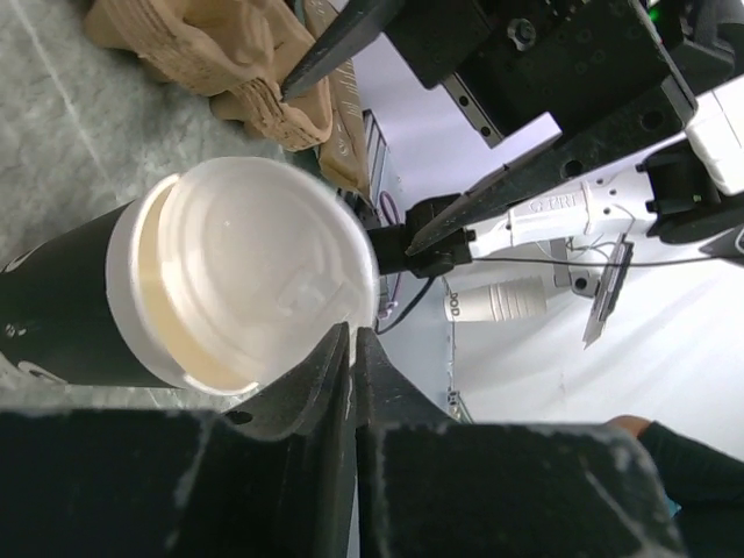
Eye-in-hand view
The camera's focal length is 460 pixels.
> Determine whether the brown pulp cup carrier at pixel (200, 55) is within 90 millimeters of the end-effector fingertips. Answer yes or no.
No
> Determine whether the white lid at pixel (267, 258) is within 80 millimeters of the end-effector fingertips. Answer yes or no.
Yes
